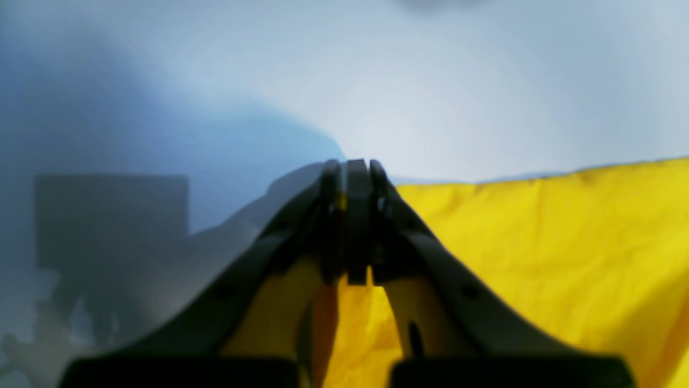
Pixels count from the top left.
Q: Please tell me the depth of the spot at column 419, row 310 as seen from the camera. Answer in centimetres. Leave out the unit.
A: 7.6
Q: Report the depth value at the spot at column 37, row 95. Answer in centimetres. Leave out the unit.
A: 10.3
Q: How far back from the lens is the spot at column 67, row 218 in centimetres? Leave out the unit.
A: 10.9
